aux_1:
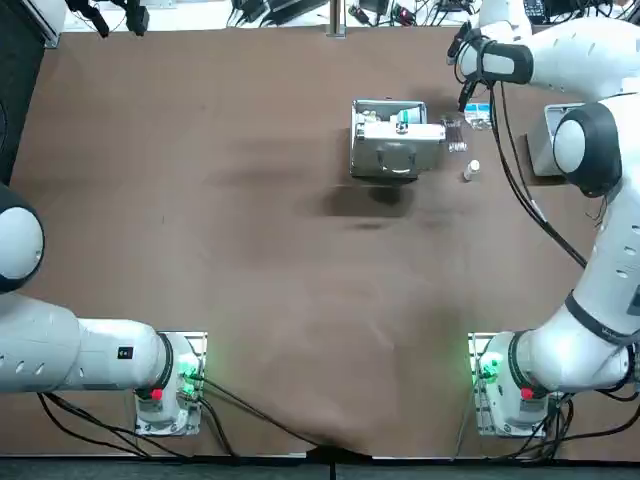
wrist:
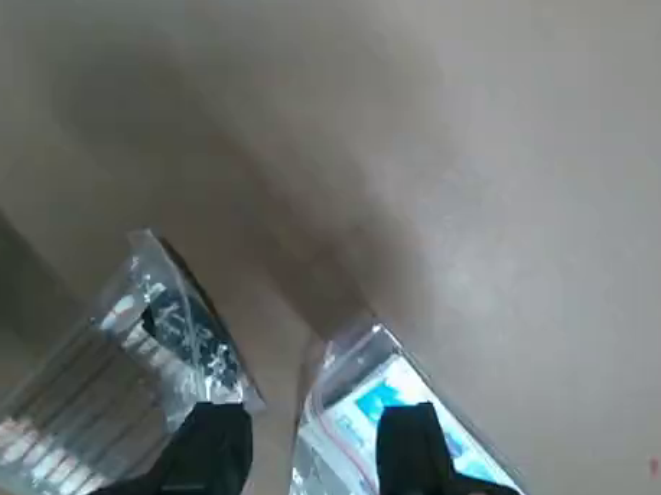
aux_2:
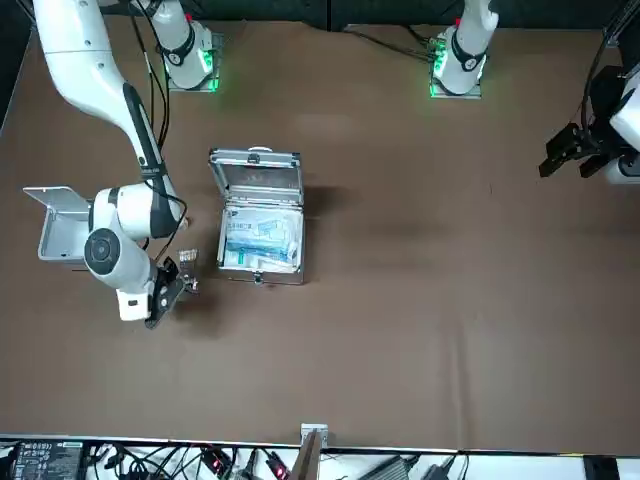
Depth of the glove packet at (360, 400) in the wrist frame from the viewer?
21.5 cm.

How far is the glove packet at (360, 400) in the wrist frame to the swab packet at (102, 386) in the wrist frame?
9.8 cm.

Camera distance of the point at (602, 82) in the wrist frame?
18.9 cm.

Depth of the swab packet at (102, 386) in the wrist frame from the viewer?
21.3 cm.

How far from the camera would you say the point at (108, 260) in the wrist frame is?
20.3 cm.

